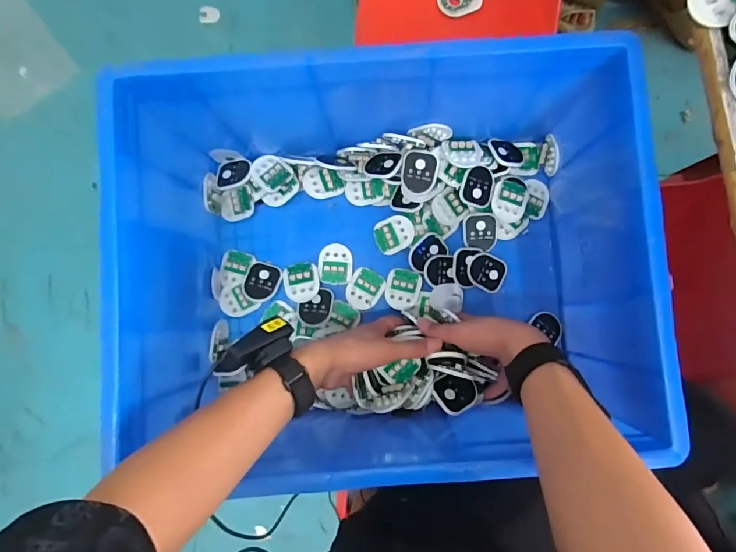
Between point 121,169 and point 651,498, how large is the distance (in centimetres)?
51.6

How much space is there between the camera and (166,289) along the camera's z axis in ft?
1.631

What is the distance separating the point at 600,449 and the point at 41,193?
58.40 inches

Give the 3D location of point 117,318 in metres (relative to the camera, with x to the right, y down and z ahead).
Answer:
(-0.234, 0.040, 0.415)

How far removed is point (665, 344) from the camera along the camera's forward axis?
368 millimetres

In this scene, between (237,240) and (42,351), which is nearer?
(237,240)

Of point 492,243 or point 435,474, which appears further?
point 492,243

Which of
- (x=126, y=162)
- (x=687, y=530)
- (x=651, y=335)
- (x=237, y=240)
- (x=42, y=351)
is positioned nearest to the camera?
(x=687, y=530)

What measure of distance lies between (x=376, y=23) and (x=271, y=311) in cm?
44.3

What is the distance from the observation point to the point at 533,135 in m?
0.625

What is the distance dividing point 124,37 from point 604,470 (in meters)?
1.701

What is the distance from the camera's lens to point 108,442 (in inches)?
15.77

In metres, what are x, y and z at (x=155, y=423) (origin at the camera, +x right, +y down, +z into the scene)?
(-0.219, 0.153, 0.454)

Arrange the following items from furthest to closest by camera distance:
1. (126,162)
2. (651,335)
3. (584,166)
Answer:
1. (584,166)
2. (126,162)
3. (651,335)

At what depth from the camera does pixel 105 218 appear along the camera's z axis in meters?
0.416

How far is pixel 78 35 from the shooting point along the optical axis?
1.290 metres

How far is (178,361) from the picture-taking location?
1.696ft

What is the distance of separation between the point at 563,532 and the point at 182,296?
18.40 inches

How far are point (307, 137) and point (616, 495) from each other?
574mm

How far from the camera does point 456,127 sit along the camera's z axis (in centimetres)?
56.3

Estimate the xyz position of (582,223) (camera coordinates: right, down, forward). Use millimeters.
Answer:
(276, -67, 520)

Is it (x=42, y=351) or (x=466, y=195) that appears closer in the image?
(x=466, y=195)

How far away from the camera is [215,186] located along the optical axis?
0.629 meters
